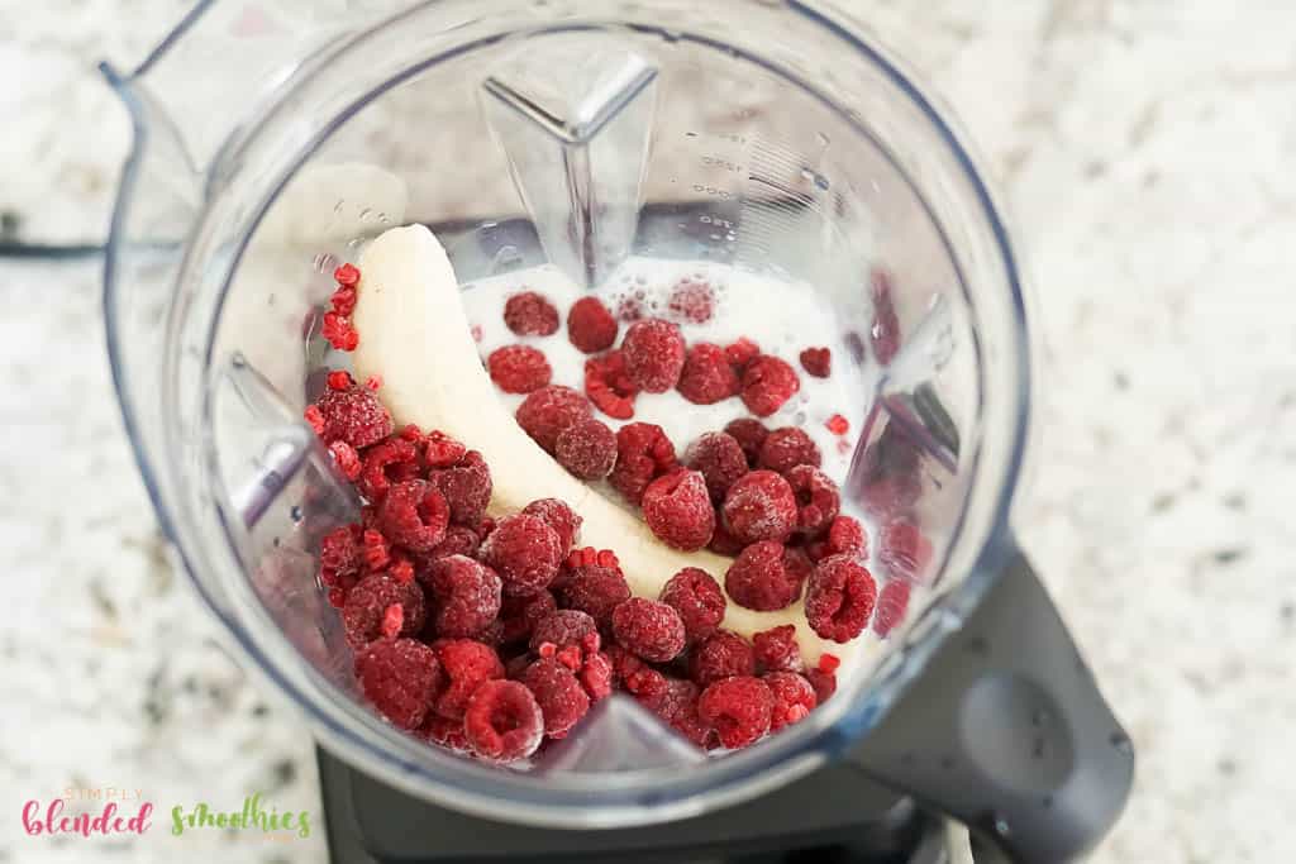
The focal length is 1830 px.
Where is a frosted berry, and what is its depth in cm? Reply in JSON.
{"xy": [399, 679], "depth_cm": 40.9}
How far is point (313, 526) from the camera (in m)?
0.44
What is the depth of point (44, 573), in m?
0.48
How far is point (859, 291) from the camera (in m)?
0.48
